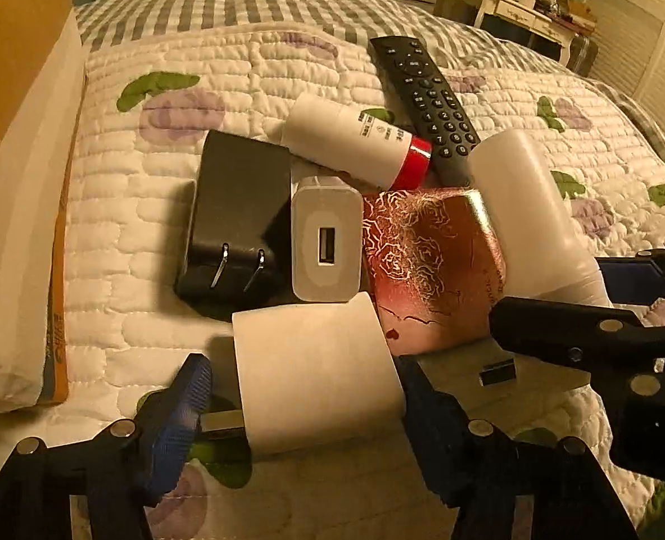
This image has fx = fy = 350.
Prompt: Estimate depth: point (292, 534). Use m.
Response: Around 0.087 m.

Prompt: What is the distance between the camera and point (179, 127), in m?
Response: Around 0.164 m.

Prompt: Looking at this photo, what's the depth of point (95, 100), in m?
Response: Around 0.159 m.

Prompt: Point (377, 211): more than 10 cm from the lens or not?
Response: Yes.

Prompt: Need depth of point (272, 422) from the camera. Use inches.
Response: Around 3.8 in.

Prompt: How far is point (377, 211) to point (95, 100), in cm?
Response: Around 18.3 cm.

